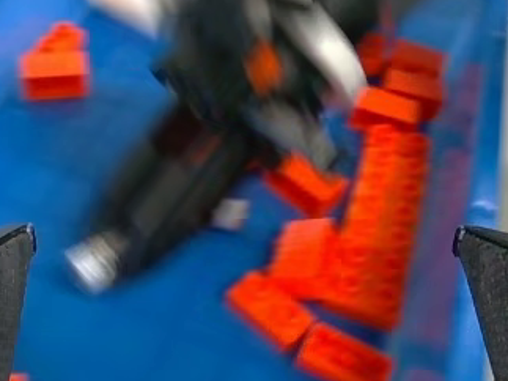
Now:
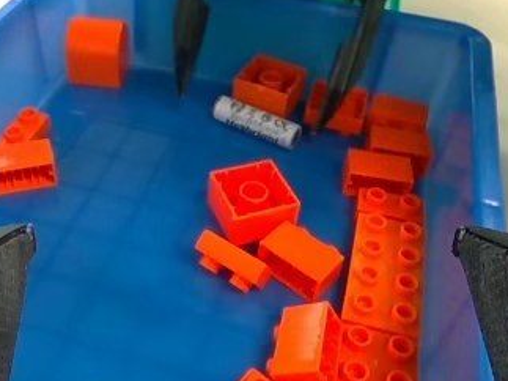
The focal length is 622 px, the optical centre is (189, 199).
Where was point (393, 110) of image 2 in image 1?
[412, 56]
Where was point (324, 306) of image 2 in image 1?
[325, 223]
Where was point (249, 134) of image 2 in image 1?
hidden
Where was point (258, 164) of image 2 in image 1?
hidden
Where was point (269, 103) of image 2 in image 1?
hidden
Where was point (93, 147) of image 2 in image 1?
[122, 65]
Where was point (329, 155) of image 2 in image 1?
hidden
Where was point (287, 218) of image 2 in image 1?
hidden
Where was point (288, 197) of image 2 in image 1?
hidden
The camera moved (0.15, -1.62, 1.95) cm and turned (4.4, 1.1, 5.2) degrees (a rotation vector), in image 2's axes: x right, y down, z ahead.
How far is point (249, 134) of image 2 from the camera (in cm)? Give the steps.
Match in image 1: hidden, so can't triangulate
Depth ≈ 33.3 cm
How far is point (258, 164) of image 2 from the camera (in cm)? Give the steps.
Match in image 1: hidden, so can't triangulate
Depth ≈ 27.8 cm
